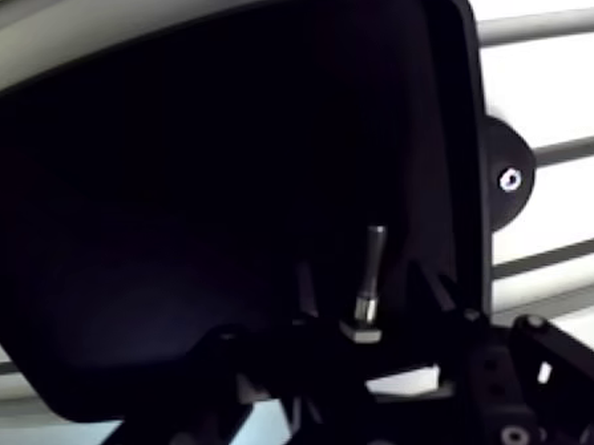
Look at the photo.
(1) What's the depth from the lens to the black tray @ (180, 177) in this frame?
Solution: About 155 millimetres.
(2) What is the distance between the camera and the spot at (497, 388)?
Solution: About 98 millimetres.
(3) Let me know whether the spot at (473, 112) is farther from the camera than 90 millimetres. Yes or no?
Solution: Yes.
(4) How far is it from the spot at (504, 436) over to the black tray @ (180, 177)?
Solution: About 117 millimetres.
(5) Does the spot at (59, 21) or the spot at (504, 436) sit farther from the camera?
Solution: The spot at (59, 21).
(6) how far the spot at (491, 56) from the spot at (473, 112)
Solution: About 25 millimetres.
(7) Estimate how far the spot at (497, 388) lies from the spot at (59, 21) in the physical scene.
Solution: About 160 millimetres.
